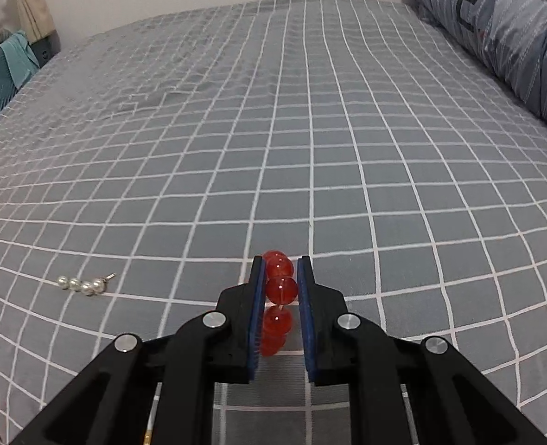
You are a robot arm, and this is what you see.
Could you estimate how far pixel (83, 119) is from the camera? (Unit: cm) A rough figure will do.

Roughly 44 cm

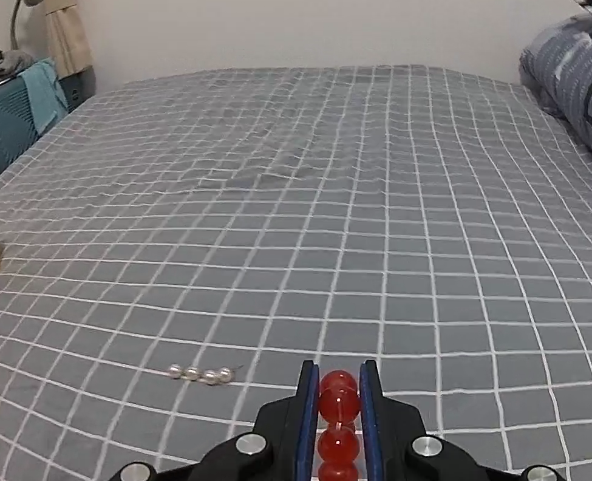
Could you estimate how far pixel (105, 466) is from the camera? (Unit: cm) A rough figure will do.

Roughly 21 cm

